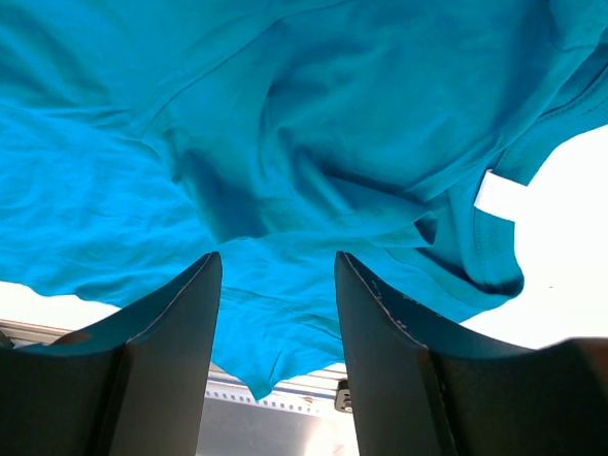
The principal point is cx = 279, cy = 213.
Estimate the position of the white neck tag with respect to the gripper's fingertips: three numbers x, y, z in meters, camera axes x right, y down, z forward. (0.118, -0.026, 0.061)
